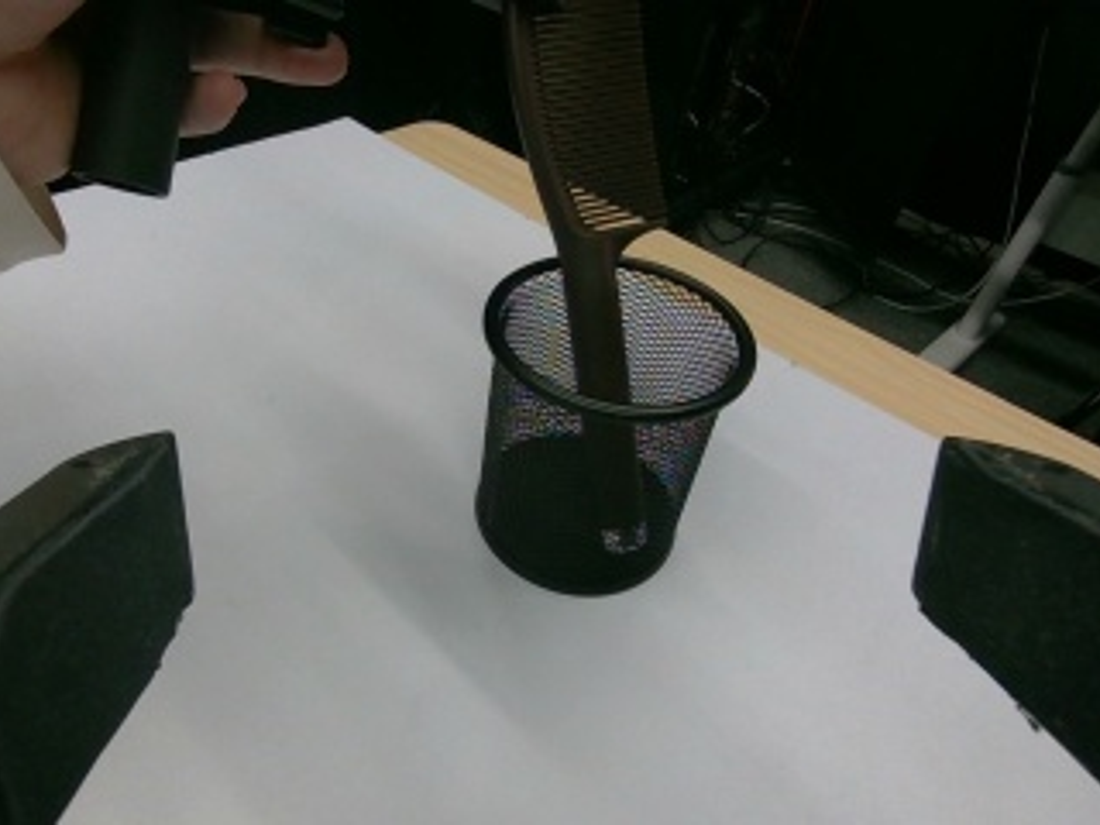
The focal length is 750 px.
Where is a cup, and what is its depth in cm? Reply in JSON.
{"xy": [617, 448], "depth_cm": 23.2}
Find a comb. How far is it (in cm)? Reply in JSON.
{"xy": [589, 139], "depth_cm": 23.7}
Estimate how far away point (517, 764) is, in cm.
23.7
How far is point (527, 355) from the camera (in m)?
0.28
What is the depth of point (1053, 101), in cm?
143.2
